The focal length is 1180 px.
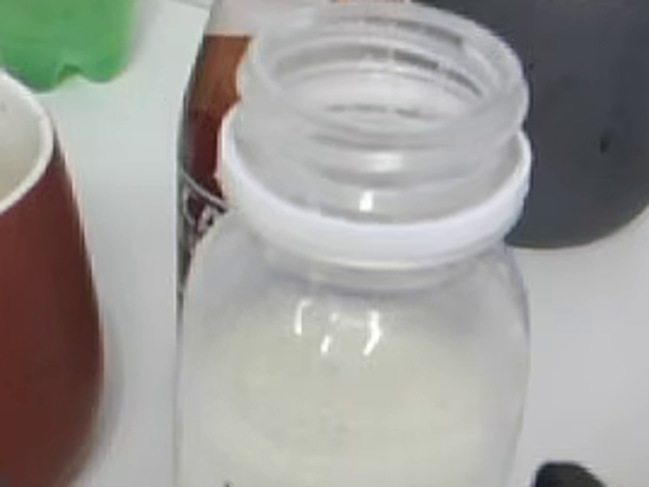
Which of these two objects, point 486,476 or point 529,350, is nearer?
point 486,476

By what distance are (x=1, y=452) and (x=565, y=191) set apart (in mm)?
180

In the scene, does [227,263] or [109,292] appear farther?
[109,292]

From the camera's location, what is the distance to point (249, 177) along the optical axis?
0.475 ft

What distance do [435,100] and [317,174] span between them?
0.88 inches

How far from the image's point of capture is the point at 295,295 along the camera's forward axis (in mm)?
150

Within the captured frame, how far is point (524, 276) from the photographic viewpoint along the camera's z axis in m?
0.346

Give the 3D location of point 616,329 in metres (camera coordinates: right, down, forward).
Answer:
(0.081, 0.024, 0.330)

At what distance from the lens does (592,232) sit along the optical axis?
35.5 centimetres

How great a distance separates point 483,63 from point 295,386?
0.048 metres

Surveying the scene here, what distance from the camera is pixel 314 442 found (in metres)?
0.153

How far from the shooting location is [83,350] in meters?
0.253

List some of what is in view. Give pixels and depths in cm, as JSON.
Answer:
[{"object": "dark grey mug", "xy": [573, 56], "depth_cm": 31.7}, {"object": "milk bottle", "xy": [353, 442], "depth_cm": 15.3}]

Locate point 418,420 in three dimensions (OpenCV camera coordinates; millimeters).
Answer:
(12, 23, 154)

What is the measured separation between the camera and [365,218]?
0.139 metres

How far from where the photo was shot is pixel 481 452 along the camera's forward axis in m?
0.162

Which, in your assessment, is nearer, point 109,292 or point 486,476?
point 486,476

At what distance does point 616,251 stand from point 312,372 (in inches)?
8.95
